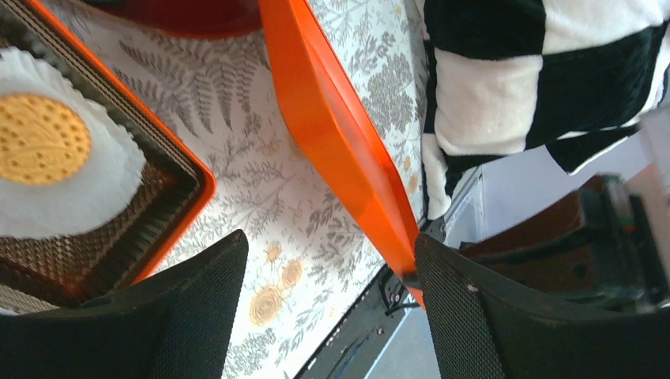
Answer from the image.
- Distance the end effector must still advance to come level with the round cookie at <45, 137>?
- ~5.9cm
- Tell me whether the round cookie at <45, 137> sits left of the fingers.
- yes
